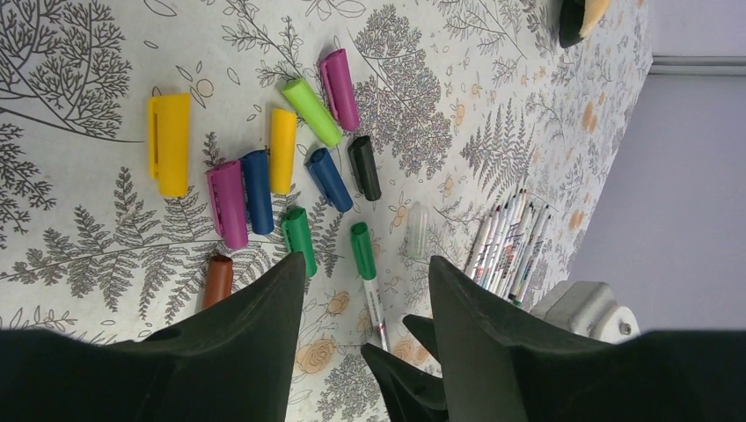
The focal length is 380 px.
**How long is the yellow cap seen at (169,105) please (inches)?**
Around 1.6 inches, longest side.

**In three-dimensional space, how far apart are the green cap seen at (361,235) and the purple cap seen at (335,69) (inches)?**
Just about 4.0 inches.

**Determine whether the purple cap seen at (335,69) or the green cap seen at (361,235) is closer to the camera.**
The purple cap.

